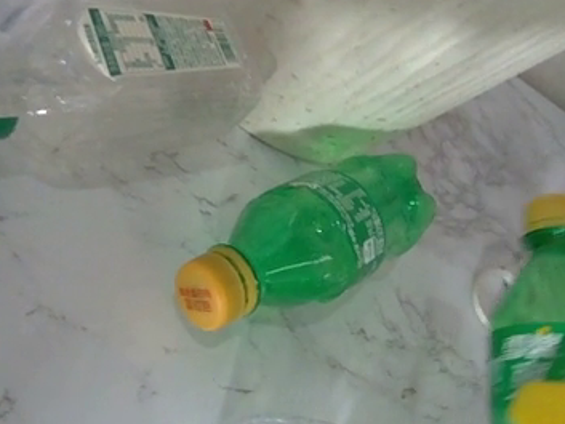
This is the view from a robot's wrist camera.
<question>Which way would you flick the white-capped bottle at (92, 80), left or right from the camera's view, to widen its gap to the green bottle at (325, 228)?
(a) right (b) left</question>
<answer>b</answer>
<question>With image x growing to the right, if the target is the green bottle at (325, 228) and the gripper is at the white-capped bottle at (92, 80), is the error (target x minus gripper x) negative or positive?
(a) positive (b) negative</question>
<answer>a</answer>
